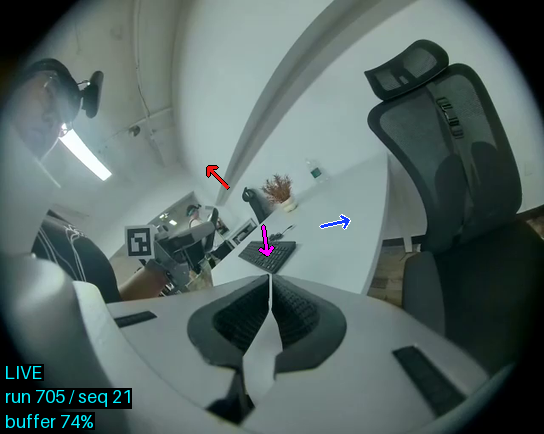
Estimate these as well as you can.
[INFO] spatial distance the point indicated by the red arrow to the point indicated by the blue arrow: 211.2 cm.
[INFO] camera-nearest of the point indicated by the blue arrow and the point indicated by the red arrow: The point indicated by the blue arrow.
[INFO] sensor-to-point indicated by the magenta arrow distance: 47.8 cm.
